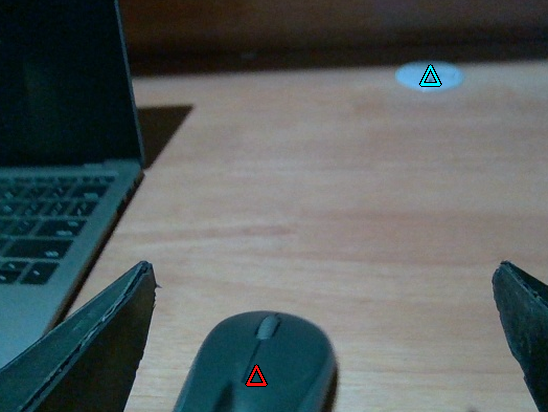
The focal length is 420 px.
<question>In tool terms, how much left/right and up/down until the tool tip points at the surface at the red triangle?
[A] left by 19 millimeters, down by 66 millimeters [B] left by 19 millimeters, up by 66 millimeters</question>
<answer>A</answer>
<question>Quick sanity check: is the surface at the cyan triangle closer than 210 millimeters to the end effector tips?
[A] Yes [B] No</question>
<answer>B</answer>
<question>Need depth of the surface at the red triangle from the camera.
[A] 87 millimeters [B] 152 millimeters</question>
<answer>B</answer>
